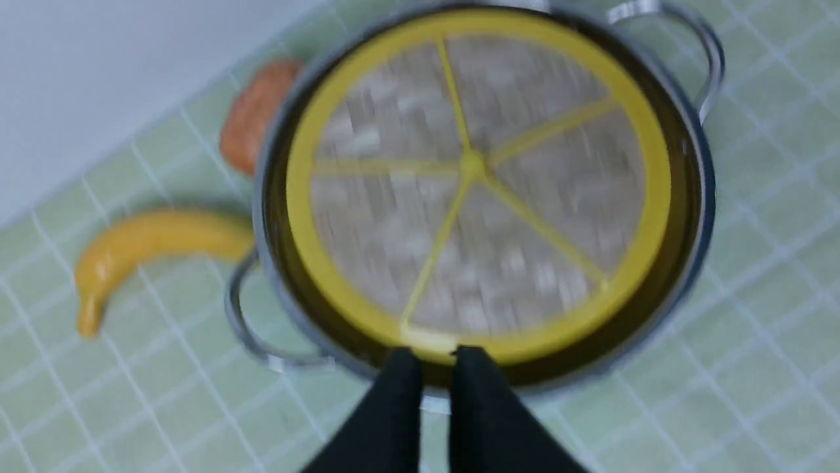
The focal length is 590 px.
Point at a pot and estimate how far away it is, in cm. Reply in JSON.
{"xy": [351, 337], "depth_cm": 33.4}
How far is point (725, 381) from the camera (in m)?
0.383
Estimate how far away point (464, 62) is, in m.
0.337
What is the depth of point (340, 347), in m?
0.331
